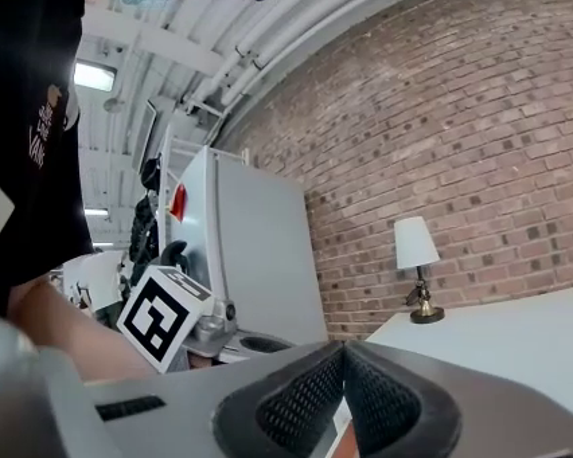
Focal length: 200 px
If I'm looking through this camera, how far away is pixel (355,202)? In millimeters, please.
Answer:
976
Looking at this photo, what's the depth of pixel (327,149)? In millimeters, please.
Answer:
1135
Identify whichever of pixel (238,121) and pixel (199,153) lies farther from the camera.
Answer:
pixel (238,121)
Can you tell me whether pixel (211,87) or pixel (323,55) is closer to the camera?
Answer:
pixel (323,55)
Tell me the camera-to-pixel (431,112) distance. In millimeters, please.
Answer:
695
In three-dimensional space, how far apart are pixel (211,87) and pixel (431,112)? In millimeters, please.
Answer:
1713
